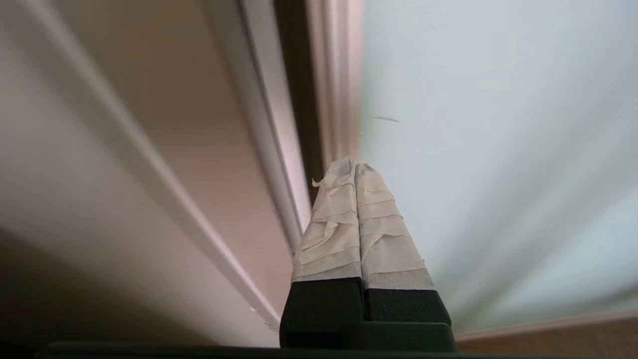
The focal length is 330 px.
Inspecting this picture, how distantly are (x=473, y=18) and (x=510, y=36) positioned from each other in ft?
0.10

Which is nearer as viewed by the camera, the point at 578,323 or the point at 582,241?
the point at 582,241

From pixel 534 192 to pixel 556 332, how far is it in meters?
0.86

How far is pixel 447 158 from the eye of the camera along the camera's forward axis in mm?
278

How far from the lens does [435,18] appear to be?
0.589ft

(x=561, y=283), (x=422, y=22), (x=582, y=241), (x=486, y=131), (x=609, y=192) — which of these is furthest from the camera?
(x=561, y=283)

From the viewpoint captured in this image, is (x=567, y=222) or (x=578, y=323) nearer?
(x=567, y=222)

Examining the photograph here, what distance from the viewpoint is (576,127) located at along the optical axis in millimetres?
263

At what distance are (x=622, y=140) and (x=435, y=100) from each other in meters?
0.19

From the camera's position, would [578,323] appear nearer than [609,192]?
No

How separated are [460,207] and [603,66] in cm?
17.1

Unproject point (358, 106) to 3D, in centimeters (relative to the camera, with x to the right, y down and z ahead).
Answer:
(2.6, -5.3, 22.1)

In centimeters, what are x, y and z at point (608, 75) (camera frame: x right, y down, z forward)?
(19.8, -7.5, 22.2)

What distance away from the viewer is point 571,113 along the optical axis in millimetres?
249

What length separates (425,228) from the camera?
37.4 centimetres

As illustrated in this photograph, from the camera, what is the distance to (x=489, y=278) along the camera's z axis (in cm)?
53.8

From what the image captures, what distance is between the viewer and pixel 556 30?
0.630 ft

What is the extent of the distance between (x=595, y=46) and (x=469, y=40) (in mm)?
86

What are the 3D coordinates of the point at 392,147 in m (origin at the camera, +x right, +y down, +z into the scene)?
(0.057, -0.030, 0.260)

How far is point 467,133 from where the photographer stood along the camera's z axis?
257 millimetres

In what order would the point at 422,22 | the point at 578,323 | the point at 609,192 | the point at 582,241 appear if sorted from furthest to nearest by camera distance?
1. the point at 578,323
2. the point at 582,241
3. the point at 609,192
4. the point at 422,22

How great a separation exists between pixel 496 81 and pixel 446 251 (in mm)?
270

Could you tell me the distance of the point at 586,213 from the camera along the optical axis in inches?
15.20
